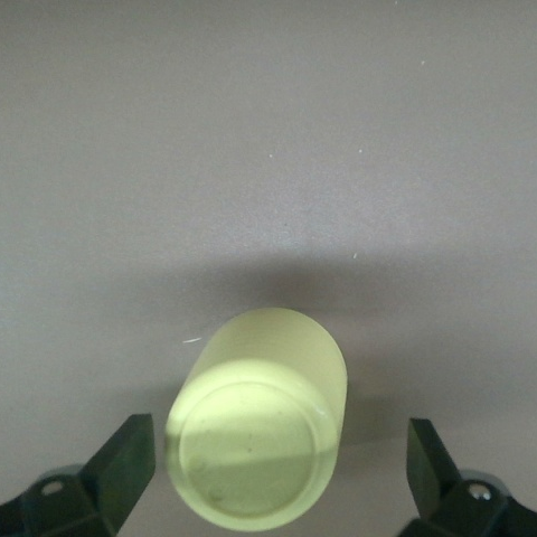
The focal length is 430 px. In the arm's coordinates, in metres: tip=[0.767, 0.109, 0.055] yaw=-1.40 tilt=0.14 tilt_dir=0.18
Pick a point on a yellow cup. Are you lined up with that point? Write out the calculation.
Yellow cup: pixel (255, 420)
Spot straight below the gripper: (285, 427)
Offset right in the image ~ -0.008 m
Offset up in the image ~ 0.012 m
Image right, in the arm's axes = (cos(yaw), sin(yaw)) = (cos(-1.40), sin(-1.40)) = (0.170, -0.985)
Image up, in the arm's axes = (-sin(yaw), cos(yaw)) = (0.985, 0.170)
Move = offset right * image right + offset up * image up = -0.008 * (0.170, -0.985) + 0.012 * (0.985, 0.170) = (0.010, 0.010) m
Goal = tip + move = (0.767, 0.109) + (0.010, 0.010) = (0.777, 0.119) m
Distance to move = sqrt(0.010**2 + 0.010**2) = 0.014 m
Lined up (within 0.02 m)? 0.014 < 0.02, so yes
